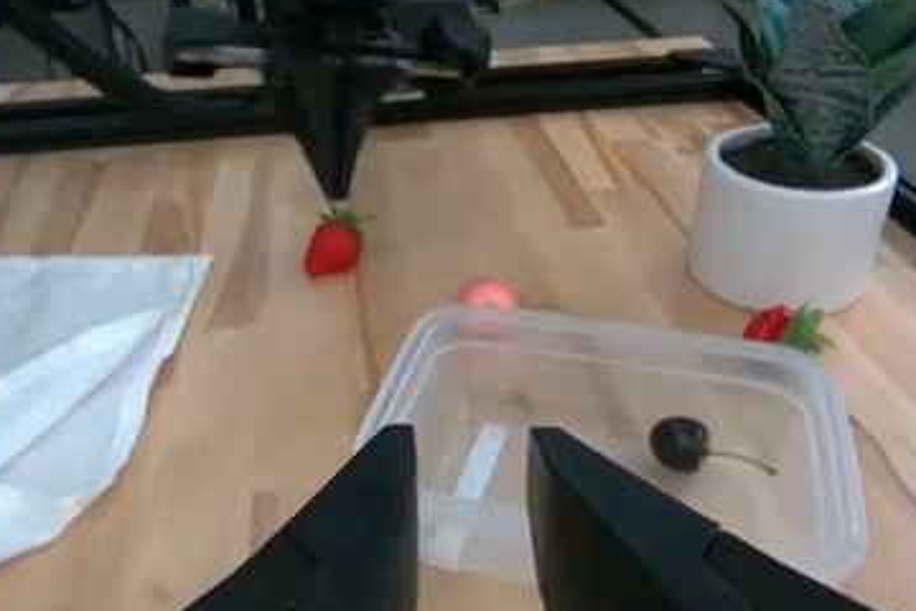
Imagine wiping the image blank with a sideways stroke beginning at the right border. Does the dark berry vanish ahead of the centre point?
yes
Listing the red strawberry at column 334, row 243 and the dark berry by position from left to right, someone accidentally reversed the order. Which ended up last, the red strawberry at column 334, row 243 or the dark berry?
the red strawberry
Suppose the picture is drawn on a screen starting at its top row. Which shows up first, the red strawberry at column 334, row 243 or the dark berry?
the red strawberry
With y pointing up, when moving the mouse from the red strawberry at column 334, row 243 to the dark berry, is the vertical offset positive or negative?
negative
